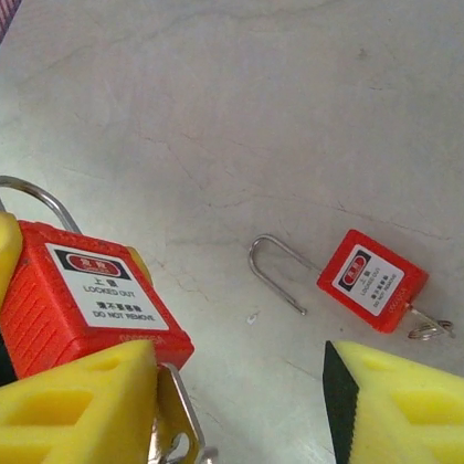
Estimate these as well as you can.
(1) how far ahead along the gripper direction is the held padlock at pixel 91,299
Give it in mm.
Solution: 12 millimeters
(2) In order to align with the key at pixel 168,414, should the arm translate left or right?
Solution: left
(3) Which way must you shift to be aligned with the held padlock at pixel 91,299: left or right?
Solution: left
